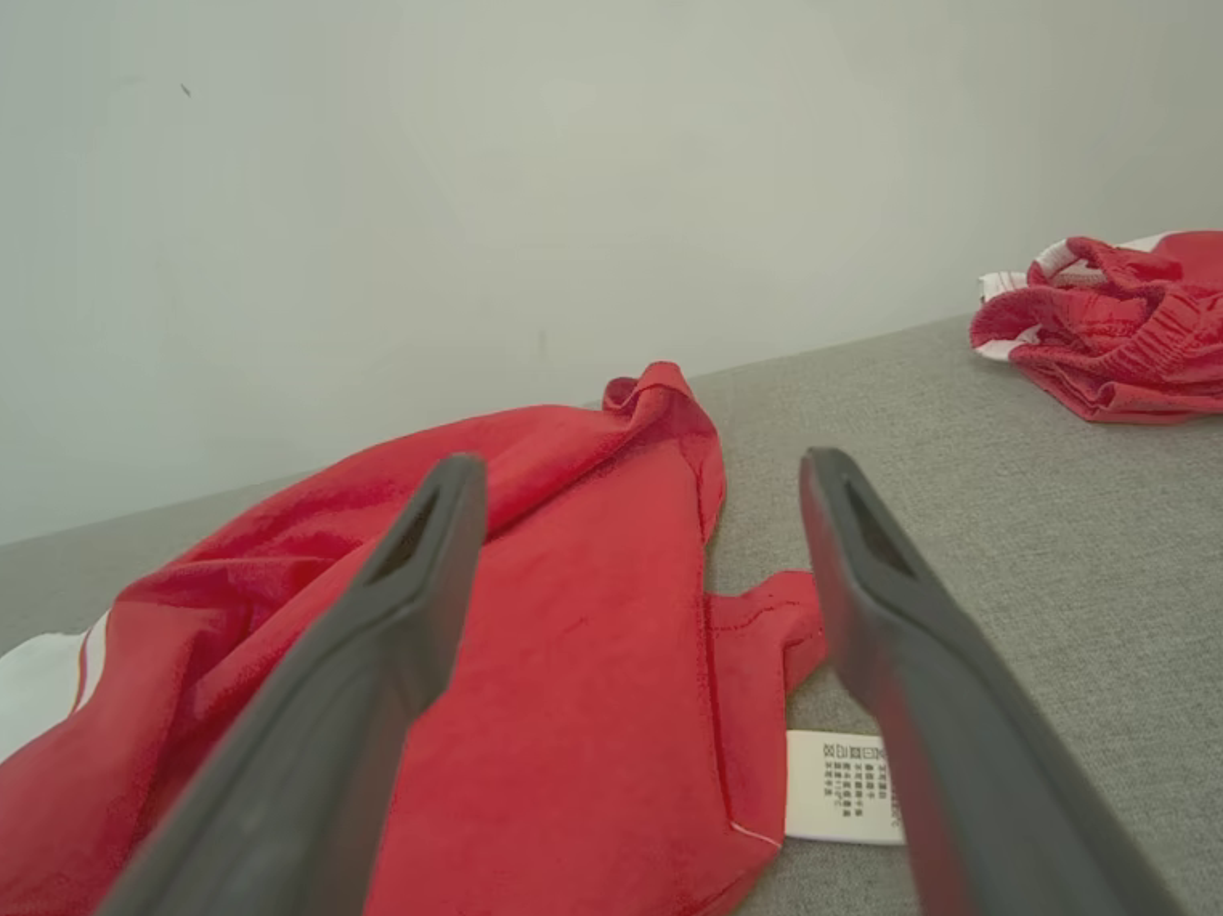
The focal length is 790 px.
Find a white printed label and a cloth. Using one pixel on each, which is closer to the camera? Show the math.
White printed label: pixel (838, 782), depth: about 20.7 cm
Cloth: pixel (1166, 328), depth: about 29.6 cm
Comparison: 20.7 < 29.6
Closer to the camera: white printed label
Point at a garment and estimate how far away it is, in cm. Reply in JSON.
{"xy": [588, 793], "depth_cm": 20.9}
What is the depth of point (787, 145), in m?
0.571
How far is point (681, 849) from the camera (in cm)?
19.3
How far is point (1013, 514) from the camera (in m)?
0.283
